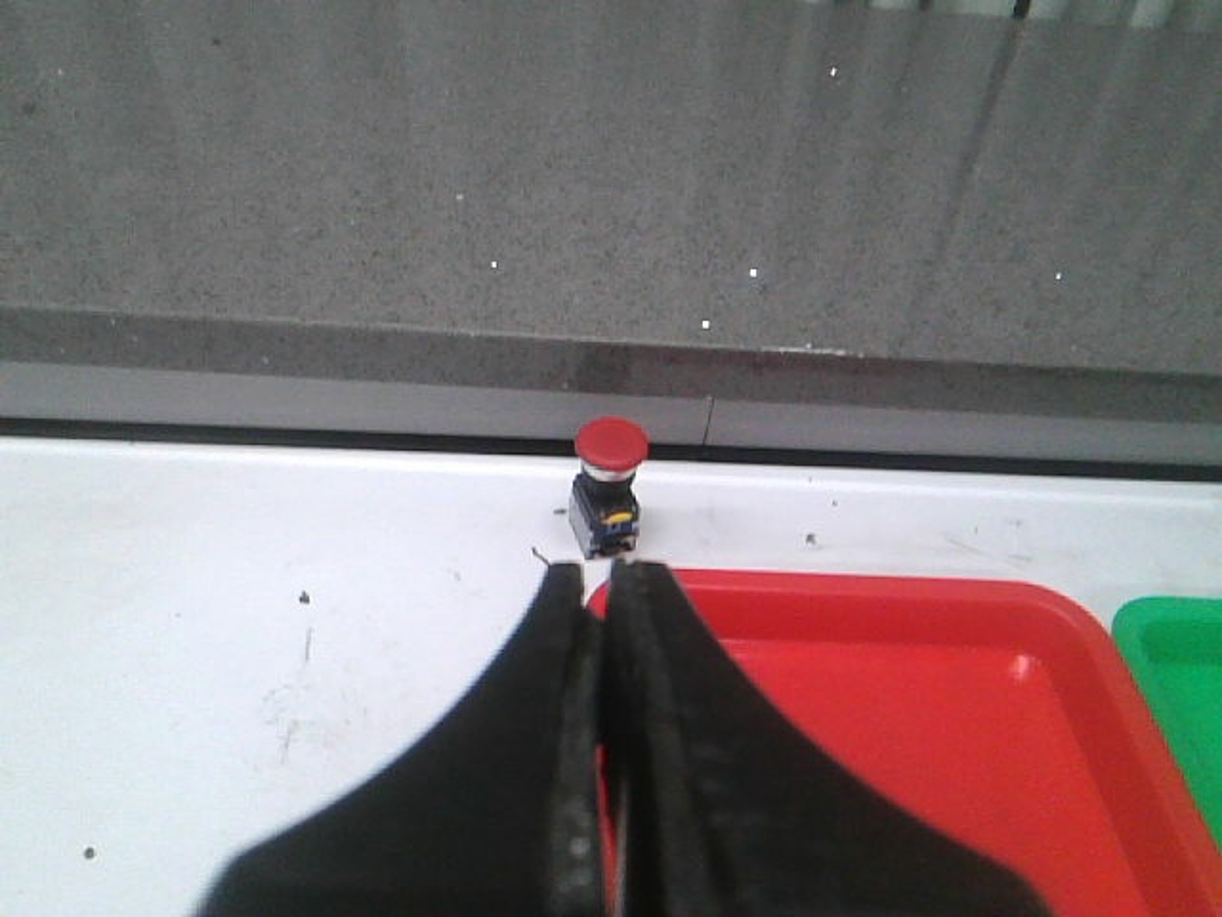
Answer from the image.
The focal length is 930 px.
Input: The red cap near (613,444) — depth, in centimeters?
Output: Around 48.1 cm.
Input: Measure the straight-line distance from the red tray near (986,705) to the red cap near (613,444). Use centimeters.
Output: Around 22.3 cm.
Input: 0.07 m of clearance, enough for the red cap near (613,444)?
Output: Yep.
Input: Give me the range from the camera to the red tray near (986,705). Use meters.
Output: Around 0.462 m.
